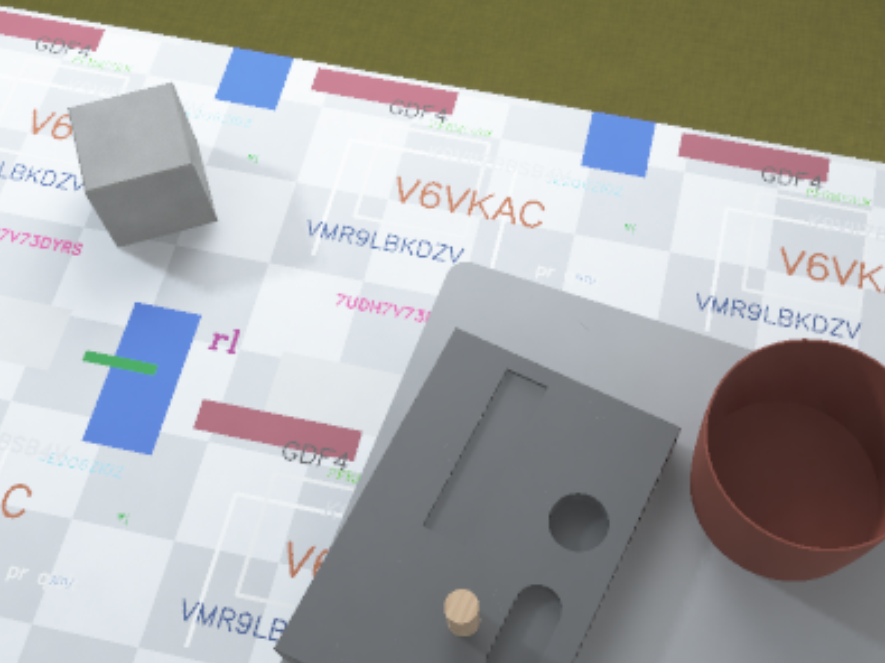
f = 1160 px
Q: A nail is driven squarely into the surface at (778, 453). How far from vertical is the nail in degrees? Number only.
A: 0
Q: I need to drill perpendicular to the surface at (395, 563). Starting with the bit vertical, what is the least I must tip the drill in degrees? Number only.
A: 0
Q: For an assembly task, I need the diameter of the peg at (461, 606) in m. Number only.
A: 0.016
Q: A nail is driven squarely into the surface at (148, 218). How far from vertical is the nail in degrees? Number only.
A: 90
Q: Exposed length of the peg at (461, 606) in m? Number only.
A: 0.030
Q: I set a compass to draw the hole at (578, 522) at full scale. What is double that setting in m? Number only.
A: 0.030
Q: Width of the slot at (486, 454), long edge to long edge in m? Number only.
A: 0.024
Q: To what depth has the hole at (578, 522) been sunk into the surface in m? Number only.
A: 0.012
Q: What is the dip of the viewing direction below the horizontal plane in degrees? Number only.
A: 64
